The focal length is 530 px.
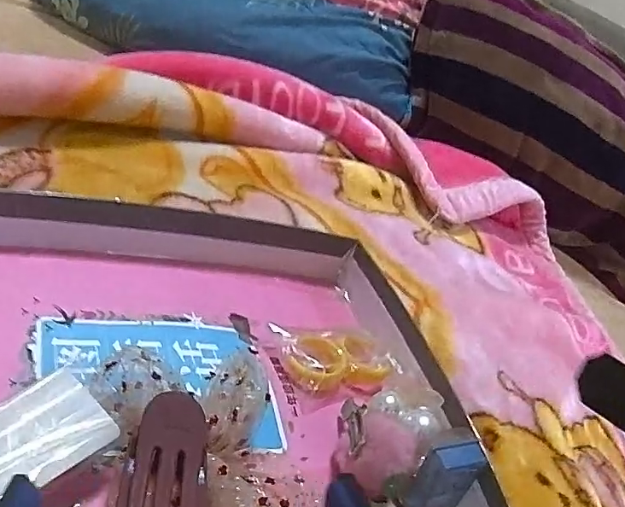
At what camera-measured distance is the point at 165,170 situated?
43.4 centimetres

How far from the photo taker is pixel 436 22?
2.235ft

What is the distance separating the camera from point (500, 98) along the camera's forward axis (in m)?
0.669

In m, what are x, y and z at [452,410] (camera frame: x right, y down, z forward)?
(0.085, 0.087, 0.293)

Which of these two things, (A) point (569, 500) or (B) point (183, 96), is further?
(B) point (183, 96)

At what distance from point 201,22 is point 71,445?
59.0 centimetres

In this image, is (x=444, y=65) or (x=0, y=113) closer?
(x=0, y=113)

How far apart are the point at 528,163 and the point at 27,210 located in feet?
2.094

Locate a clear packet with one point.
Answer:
(19,445)

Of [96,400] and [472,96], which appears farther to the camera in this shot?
[472,96]

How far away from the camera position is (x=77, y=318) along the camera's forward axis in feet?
0.851

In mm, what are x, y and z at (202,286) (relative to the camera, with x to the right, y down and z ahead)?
(-70, 21, 329)

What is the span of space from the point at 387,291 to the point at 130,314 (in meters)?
0.173

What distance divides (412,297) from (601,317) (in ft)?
1.295

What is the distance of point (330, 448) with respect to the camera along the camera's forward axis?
10.49 inches

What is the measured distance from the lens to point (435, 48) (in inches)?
27.02

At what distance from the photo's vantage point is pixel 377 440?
0.812 feet

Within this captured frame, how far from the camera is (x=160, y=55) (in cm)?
50.7
